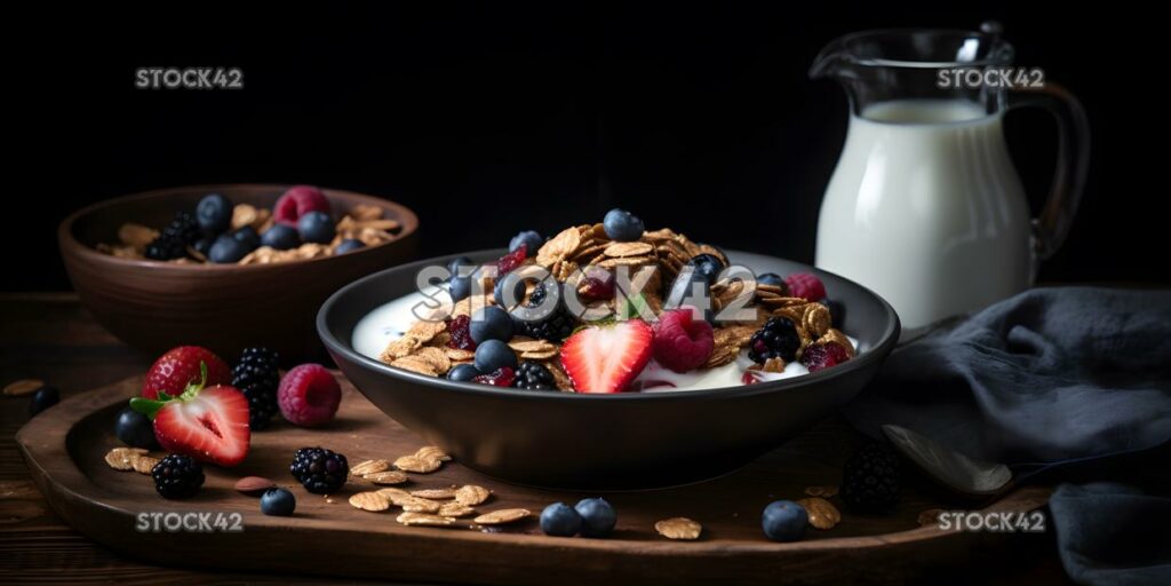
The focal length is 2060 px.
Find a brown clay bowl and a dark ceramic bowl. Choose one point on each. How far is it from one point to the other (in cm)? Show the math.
Brown clay bowl: at (215, 290), depth ≈ 76.2 cm
Dark ceramic bowl: at (607, 420), depth ≈ 61.5 cm
Offset in the image plane ≈ 14.9 cm
Depth offset = 76.2 − 61.5 = 14.7 cm
Total distance = √(offset in the image plane² + depth offset²) = √(14.9² + 14.7²) = 20.9 cm
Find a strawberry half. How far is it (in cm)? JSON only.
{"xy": [200, 422], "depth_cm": 68.0}
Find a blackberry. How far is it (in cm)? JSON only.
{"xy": [257, 385], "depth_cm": 71.5}
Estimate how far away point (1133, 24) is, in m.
0.879
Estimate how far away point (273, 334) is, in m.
0.775
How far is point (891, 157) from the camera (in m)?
0.780
